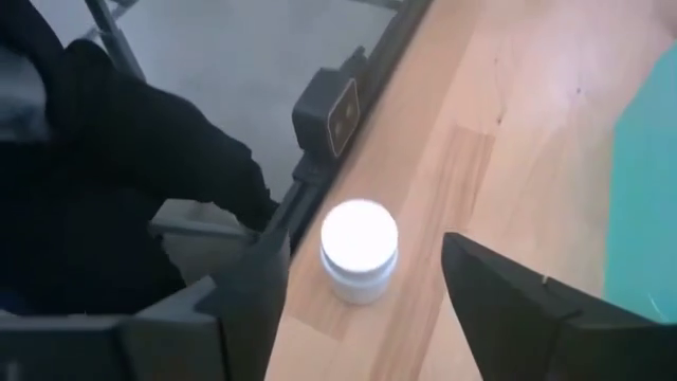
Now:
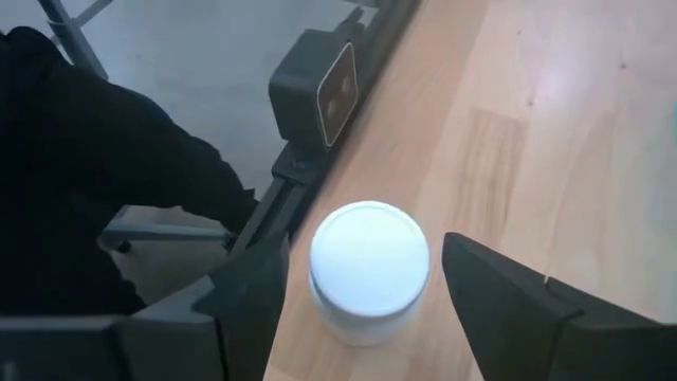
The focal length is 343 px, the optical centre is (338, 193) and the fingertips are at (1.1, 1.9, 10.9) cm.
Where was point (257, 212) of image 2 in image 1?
[280, 208]
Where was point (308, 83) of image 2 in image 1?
[321, 112]
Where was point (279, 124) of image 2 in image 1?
[299, 138]
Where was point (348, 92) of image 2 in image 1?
[351, 115]
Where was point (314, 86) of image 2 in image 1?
[325, 114]
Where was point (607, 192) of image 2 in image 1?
[552, 193]
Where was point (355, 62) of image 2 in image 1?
[358, 92]
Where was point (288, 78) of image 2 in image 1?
[306, 107]
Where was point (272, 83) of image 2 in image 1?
[295, 109]
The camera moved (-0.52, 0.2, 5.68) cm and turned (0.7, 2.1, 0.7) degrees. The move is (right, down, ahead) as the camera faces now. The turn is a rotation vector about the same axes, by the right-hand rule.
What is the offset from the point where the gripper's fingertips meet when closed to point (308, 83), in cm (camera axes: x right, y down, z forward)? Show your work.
In image 1: (321, 112)
Lens distortion: small
Without the rotation = (321, 112) rotated by (-0.7, -2.1, -0.7) degrees = (307, 117)
Parallax in y = 117 - 83 = 34 px
Pixels from centre = 117 - 193 = -76 px
Depth = (focal length * move down - pixels from centre * move ahead) / parallax = (343 * 0.2 - (-76) * 5.68) / 34 = (68.6 - (-431.68)) / 34 = 500.28 / 34 = 14.7 cm
Right of the camera = (x - centre x) * depth / focal length = (308 - 338) * 14.7 / 343 = -1.3 cm
Down from the camera = (y - centre y) * depth / focal length = (83 - 193) * 14.7 / 343 = -4.7 cm
Offset = (right, down, depth) - fingertips = (-1.3, -4.7, 14.7) - (1.1, 1.9, 10.9) = (-2.4, -6.6, 3.8) cm
Would closing now pinch that exact spot? no
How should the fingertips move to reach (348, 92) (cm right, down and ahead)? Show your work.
In image 1: (351, 115)
Lens distortion: small
Without the rotation = (351, 115) rotated by (-0.7, -2.1, -0.7) degrees = (337, 119)
Parallax in y = 119 - 92 = 27 px
Pixels from centre = 119 - 193 = -74 px
Depth = (focal length * move down - pixels from centre * move ahead) / parallax = (343 * 0.2 - (-74) * 5.68) / 27 = (68.6 - (-420.32)) / 27 = 488.92 / 27 = 18.1 cm
Right of the camera = (x - centre x) * depth / focal length = (348 - 338) * 18.1 / 343 = 0.5 cm
Down from the camera = (y - centre y) * depth / focal length = (92 - 193) * 18.1 / 343 = -5.3 cm
Offset = (right, down, depth) - fingertips = (0.5, -5.3, 18.1) - (1.1, 1.9, 10.9) = (-0.6, -7.2, 7.2) cm
Would closing now pinch that exact spot? no
